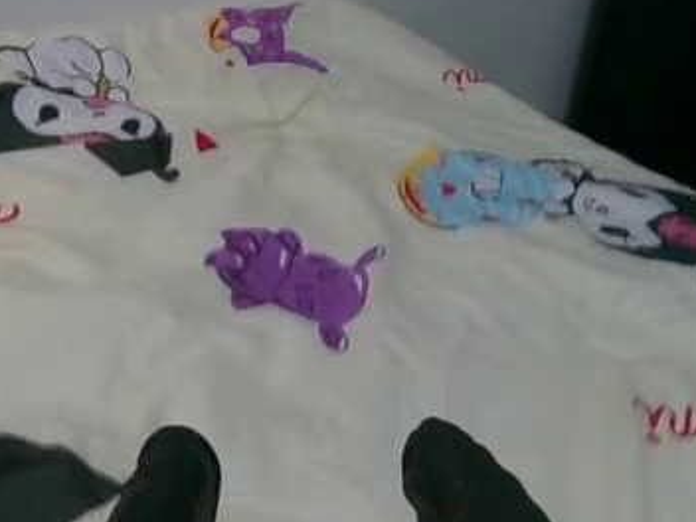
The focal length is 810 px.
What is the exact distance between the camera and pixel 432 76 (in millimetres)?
803

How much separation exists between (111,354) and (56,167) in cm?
21.8

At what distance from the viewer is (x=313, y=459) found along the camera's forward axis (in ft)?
1.231

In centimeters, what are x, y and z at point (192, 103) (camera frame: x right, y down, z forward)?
(-13.6, -13.6, 70.3)

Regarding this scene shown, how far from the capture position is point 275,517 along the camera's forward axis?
1.120ft

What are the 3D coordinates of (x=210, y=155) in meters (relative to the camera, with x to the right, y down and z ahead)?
(-0.106, -0.081, 0.619)

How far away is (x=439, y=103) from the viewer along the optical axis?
0.757 m

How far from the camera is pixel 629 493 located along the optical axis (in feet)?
1.226

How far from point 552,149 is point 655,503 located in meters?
0.389

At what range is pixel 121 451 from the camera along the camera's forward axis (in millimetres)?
358

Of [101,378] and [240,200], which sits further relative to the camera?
[240,200]

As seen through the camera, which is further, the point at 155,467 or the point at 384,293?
the point at 384,293

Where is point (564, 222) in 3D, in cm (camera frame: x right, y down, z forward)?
(14.9, -2.6, 58.8)

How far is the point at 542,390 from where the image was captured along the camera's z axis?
1.430 feet

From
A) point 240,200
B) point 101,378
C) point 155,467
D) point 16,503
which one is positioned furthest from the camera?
point 240,200

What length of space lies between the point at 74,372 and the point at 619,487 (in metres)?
0.268

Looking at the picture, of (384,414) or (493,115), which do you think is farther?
(493,115)

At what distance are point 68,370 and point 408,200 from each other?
0.946 feet

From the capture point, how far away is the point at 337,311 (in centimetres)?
47.7

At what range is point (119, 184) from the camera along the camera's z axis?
0.560 meters

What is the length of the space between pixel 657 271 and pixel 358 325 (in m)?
0.208

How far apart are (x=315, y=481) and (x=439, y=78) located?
0.526m

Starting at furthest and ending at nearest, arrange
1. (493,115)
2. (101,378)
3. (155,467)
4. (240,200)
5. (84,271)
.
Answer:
(493,115)
(240,200)
(84,271)
(101,378)
(155,467)
